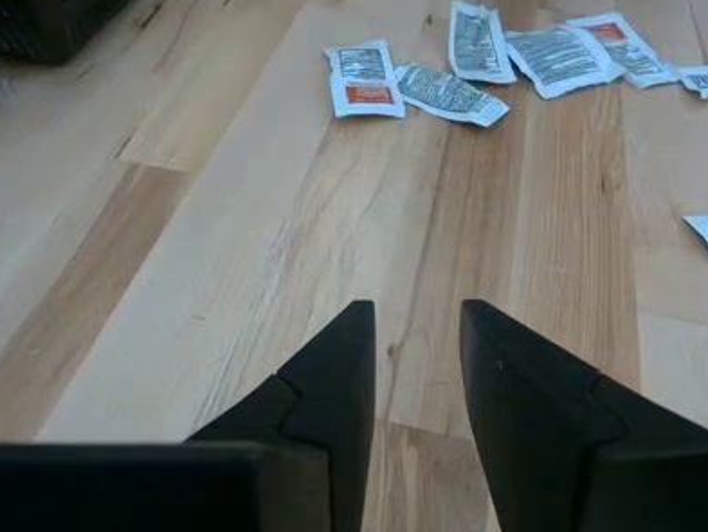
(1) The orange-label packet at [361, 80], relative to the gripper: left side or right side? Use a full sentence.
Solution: Compared with the jaws, the orange-label packet at [361, 80] is off to the left.
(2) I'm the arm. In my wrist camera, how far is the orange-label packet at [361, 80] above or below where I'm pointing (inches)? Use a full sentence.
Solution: The TCP, moving up or down in the tool frame to center on the orange-label packet at [361, 80], needs to go 1.0 in up.
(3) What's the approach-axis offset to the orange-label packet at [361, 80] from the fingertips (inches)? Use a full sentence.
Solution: Projected onto the approach axis, the distance from the fingertips to the orange-label packet at [361, 80] comes to 7.9 in.
